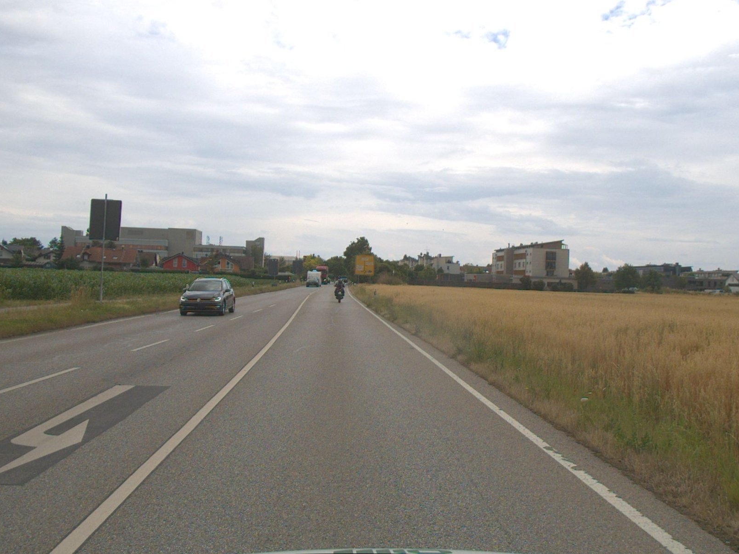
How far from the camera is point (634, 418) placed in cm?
806

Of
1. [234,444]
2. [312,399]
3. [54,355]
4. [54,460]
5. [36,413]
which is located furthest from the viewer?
[54,355]

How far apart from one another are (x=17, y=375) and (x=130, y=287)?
40.1 metres

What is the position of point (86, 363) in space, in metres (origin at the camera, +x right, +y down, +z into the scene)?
(-5.14, 1.49, 13.45)

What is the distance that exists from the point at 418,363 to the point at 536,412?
216 inches

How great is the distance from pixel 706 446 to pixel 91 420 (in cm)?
620

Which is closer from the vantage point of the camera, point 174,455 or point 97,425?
point 174,455

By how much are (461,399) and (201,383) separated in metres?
3.85

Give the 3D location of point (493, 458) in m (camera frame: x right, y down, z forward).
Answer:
(1.13, 1.57, 6.81)

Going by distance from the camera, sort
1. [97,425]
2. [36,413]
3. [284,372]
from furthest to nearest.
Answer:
1. [284,372]
2. [36,413]
3. [97,425]

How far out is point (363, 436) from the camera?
754 centimetres

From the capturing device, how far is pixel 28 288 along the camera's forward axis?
39909 mm

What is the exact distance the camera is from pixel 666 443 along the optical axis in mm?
6708

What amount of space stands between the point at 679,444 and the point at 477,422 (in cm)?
239

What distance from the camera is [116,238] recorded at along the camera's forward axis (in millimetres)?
29982

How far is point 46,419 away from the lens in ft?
26.2

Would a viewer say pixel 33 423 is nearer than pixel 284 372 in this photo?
Yes

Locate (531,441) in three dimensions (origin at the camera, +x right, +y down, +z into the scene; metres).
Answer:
(1.64, 1.58, 7.56)

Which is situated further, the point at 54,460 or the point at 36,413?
the point at 36,413

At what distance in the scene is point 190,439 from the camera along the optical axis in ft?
23.5

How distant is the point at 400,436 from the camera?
753 centimetres

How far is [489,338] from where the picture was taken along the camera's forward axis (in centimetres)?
1697

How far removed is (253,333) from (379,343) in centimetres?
413
